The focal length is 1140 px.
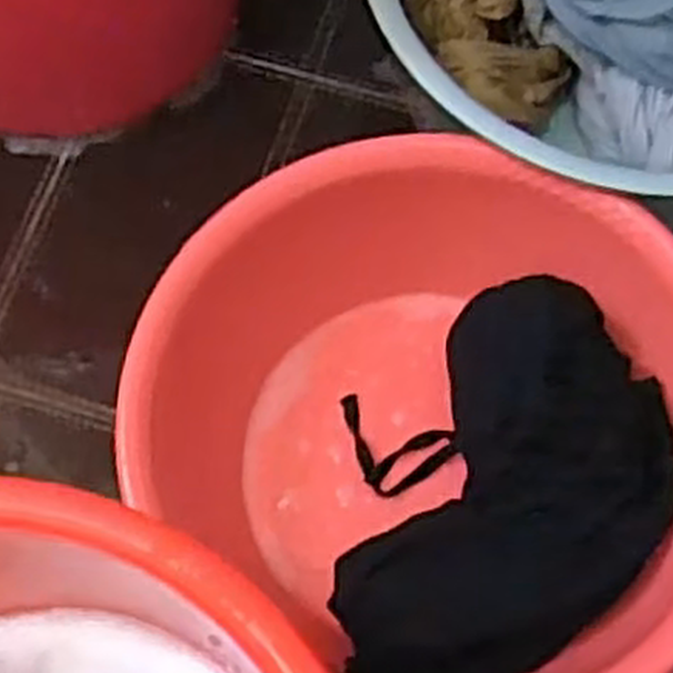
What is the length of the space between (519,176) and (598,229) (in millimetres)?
59

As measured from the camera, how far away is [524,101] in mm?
796

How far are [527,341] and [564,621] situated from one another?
6.75 inches

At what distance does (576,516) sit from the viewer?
2.259 feet

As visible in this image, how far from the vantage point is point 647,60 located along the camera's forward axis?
71.8 centimetres

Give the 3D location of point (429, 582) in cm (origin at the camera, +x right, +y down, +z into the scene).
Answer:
(5.6, 14.7, 68.0)

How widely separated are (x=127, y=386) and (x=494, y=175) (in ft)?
0.85

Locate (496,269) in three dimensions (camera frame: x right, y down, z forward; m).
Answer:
(0.103, -0.043, 0.732)

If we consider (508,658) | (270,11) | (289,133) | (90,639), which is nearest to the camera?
(90,639)

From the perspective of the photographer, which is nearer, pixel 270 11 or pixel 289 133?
pixel 289 133

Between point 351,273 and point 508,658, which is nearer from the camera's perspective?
point 508,658

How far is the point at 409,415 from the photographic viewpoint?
77.0cm

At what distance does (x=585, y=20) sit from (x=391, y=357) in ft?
0.84

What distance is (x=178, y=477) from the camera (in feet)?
2.16

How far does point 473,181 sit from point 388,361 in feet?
0.48

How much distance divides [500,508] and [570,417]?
0.07 metres

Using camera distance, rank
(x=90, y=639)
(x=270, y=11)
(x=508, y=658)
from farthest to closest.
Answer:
(x=270, y=11) > (x=508, y=658) > (x=90, y=639)

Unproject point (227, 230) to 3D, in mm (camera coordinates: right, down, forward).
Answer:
(-65, -63, 681)

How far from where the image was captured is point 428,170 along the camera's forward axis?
0.70 meters

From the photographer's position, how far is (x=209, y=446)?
686mm

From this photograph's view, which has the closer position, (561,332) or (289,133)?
(561,332)

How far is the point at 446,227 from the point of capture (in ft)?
2.37

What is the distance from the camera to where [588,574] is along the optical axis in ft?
2.24
